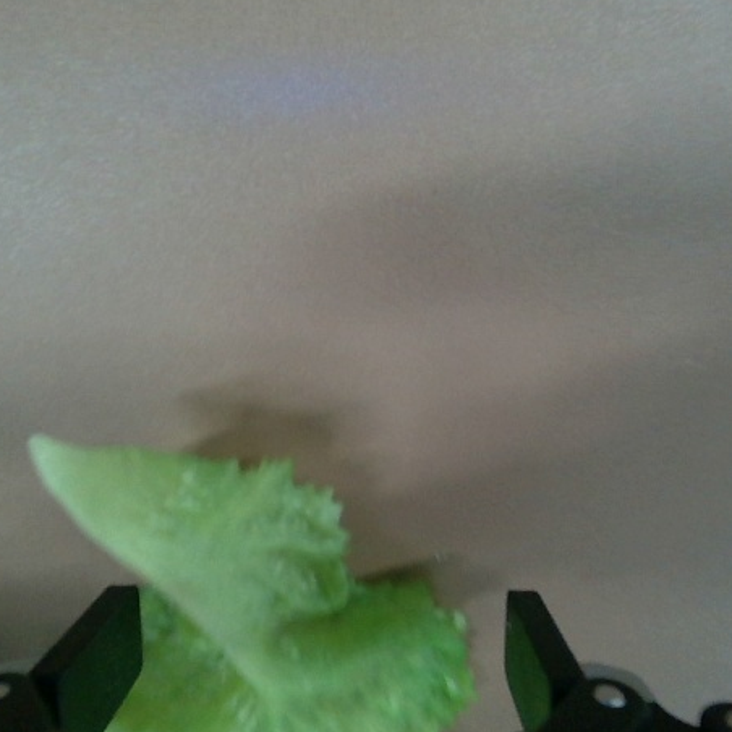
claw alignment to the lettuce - left 11 mm, down 10 mm
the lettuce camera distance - 155 mm
